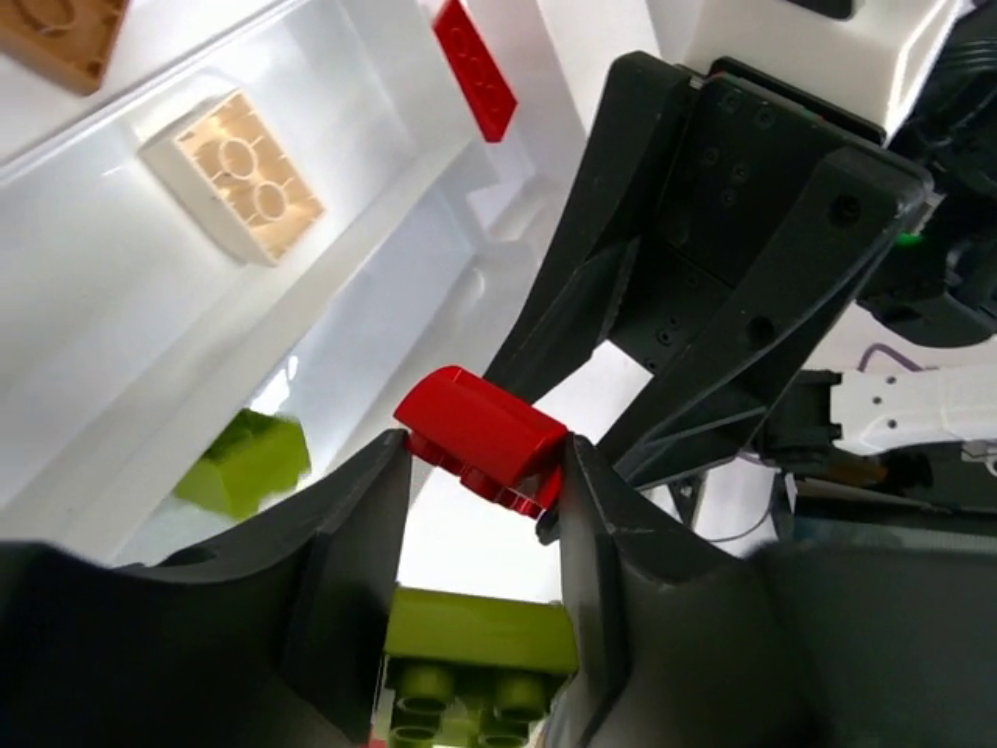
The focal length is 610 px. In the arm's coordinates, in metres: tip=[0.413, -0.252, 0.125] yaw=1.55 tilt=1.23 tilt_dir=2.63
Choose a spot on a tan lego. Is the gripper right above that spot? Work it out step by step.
Tan lego: at (234, 156)
Where the gripper would land: (288, 443)
Offset right in the picture ≈ -0.020 m
Offset up in the picture ≈ 0.090 m
Picture right, in the arm's axes = (cos(yaw), sin(yaw)) = (cos(1.55), sin(1.55)) = (0.021, 1.000)
Picture up, in the arm's axes = (-sin(yaw), cos(yaw)) = (-1.000, 0.021)
Move = offset right × picture right + offset up × picture up = -0.020 × (0.021, 1.000) + 0.090 × (-1.000, 0.021) = (-0.090, -0.018) m
New position = tip + move = (0.413, -0.252) + (-0.090, -0.018) = (0.323, -0.270) m
Length of the move = √((-0.090)² + (-0.018)²) = 0.092 m
Lined up (within 0.02 m)? 0.092 ≥ 0.02, so no
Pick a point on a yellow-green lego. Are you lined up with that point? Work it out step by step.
Yellow-green lego: at (472, 652)
Where the gripper would land: (288, 443)
Offset right in the picture ≈ -0.039 m (measured parallel to the ground, though from here the point appears right of the landing spot)
Offset up in the picture ≈ -0.032 m
Picture right, in the arm's axes = (cos(yaw), sin(yaw)) = (cos(1.55), sin(1.55)) = (0.021, 1.000)
Picture up, in the arm's axes = (-sin(yaw), cos(yaw)) = (-1.000, 0.021)
Move = offset right × picture right + offset up × picture up = -0.039 × (0.021, 1.000) + (-0.032) × (-1.000, 0.021) = (0.031, -0.040) m
New position = tip + move = (0.413, -0.252) + (0.031, -0.040) = (0.444, -0.292) m
Length of the move = √(0.031² + (-0.040)²) = 0.051 m
Lined up (within 0.02 m)? 0.051 ≥ 0.02, so no
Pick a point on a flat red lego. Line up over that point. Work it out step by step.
Flat red lego: at (475, 70)
Where the gripper would land: (288, 443)
Offset right in the picture ≈ 0.104 m
Offset up in the picture ≈ 0.183 m
Picture right, in the arm's axes = (cos(yaw), sin(yaw)) = (cos(1.55), sin(1.55)) = (0.021, 1.000)
Picture up, in the arm's axes = (-sin(yaw), cos(yaw)) = (-1.000, 0.021)
Move = offset right × picture right + offset up × picture up = 0.104 × (0.021, 1.000) + 0.183 × (-1.000, 0.021) = (-0.181, 0.108) m
New position = tip + move = (0.413, -0.252) + (-0.181, 0.108) = (0.232, -0.144) m
Length of the move = √((-0.181)² + 0.108²) = 0.211 m
Already lined up (within 0.02 m)? 0.211 ≥ 0.02, so no
